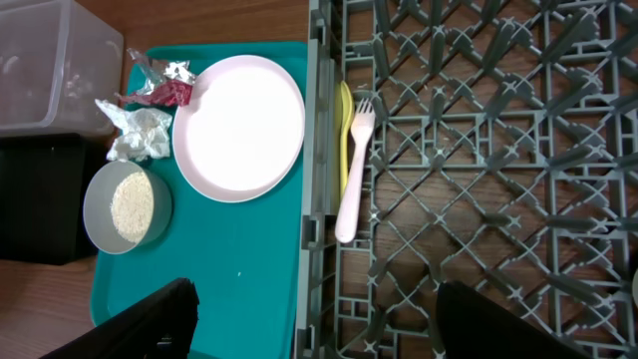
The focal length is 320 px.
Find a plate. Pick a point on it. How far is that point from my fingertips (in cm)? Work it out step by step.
Where the fingertips would meet: pixel (315, 296), depth ≈ 9.5 cm
Plate: pixel (237, 126), depth ≈ 41.9 cm
Forward = object depth - fingertip depth = 41.9 - 9.5 = 32.4 cm
Right of the fingertips ≈ -10.1 cm
Down from the fingertips ≈ -10.2 cm
Total distance = √(forward² + right² + down²) = √(32.4² + (-10.1)² + (-10.2)²) = 35.4 cm
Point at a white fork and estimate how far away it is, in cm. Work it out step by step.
Pixel: (364, 114)
Opposite edges: (343, 241), (367, 99)
Size in pixels = √((367 - 343)² + (241 - 99)²) = 144 px
Real size ≈ 15.4 cm
Distance = focal length · real size / size in pixels = 320 · 15.4 / 144 = 34.2 cm
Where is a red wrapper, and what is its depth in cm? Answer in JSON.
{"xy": [171, 93], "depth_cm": 41.7}
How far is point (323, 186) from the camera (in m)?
0.31
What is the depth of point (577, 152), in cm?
26.6
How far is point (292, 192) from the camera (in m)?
0.39
